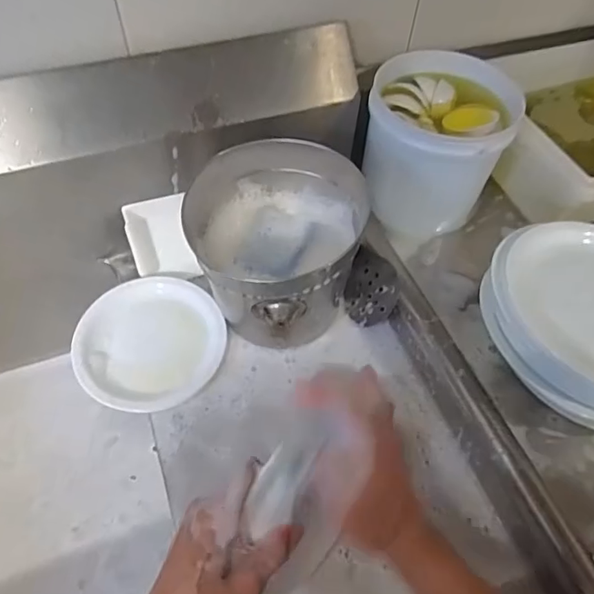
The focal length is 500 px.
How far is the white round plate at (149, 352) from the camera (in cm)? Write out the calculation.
Endpoints: (71, 344), (227, 344)
Real size ≈ 20.2 cm
Size in the image = 227 − 71 = 156 px
Depth = focal length × real size ÷ size in the image = 500 × 20.2 ÷ 156 = 64.7 cm
